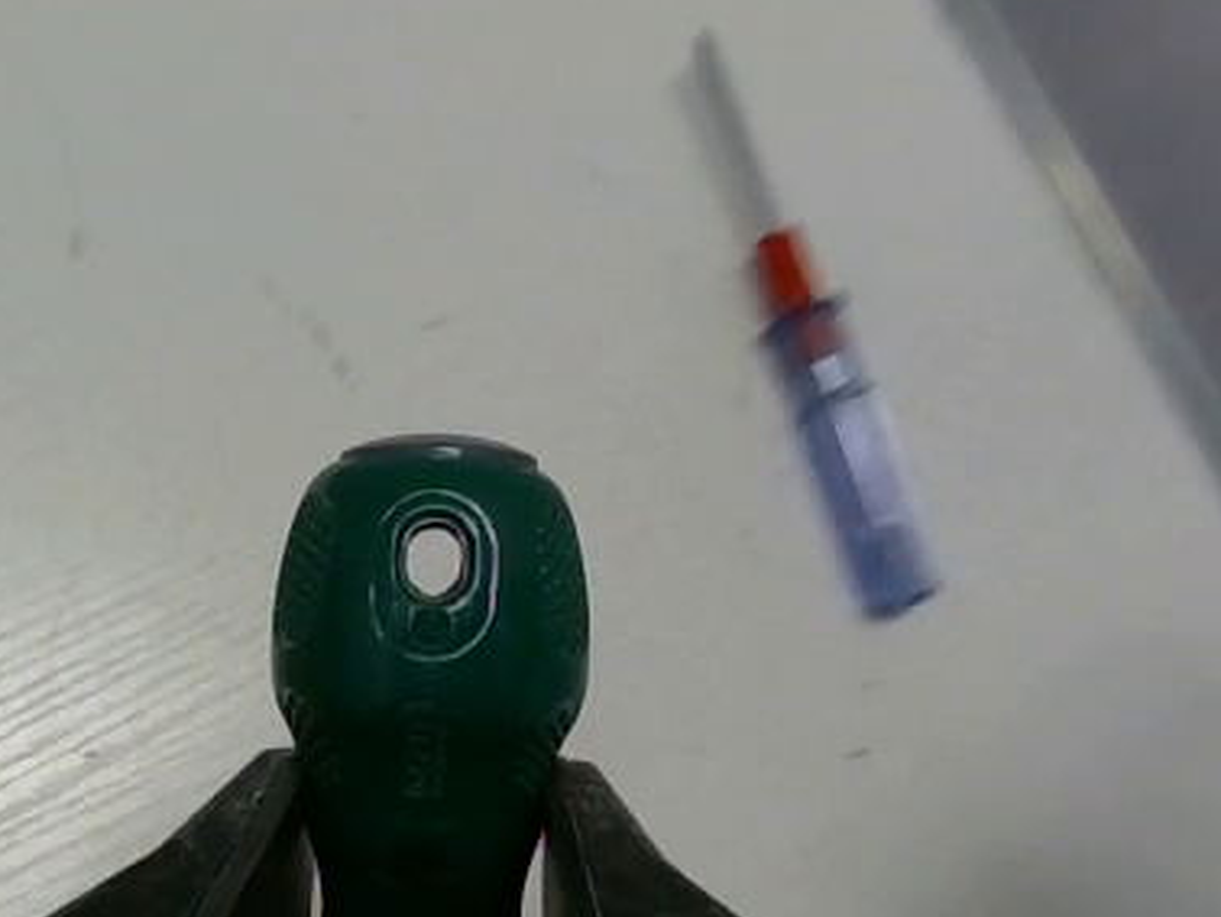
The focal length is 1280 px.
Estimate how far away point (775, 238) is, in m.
0.381
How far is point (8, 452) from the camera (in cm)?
30.6
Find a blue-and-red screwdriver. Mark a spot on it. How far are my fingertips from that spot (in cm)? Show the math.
Where the fingertips would meet: pixel (428, 787), depth ≈ 14.9 cm
Blue-and-red screwdriver: pixel (846, 435), depth ≈ 37.9 cm
Forward = object depth - fingertip depth = 37.9 - 14.9 = 23.0 cm
Right of the fingertips ≈ 11.7 cm
Down from the fingertips ≈ -7.9 cm
Straight-line distance = √(forward² + right² + down²) = √(23.0² + 11.7² + (-7.9)²) = 27.0 cm
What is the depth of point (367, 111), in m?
0.359
